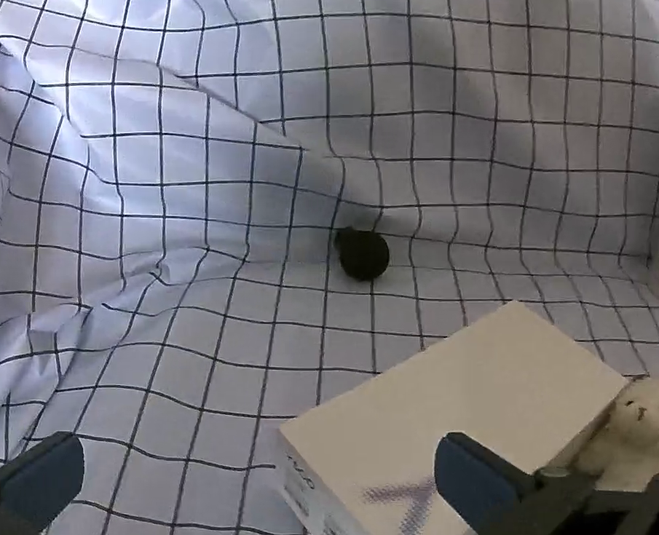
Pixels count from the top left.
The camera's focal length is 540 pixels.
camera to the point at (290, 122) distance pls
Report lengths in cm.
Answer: 39.8 cm
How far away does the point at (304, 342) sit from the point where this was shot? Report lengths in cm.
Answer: 35.7 cm
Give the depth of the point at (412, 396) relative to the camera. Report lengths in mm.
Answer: 252 mm
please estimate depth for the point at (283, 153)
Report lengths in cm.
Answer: 39.4 cm
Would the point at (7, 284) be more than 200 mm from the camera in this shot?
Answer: Yes
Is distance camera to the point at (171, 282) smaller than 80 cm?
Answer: Yes
